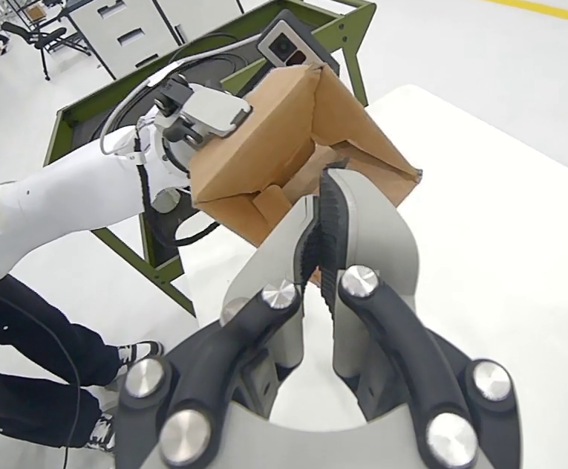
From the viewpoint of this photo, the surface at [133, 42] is 1.646 meters away.
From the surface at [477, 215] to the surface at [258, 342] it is 0.496 meters.
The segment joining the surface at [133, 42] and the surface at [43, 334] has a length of 1.320 meters.
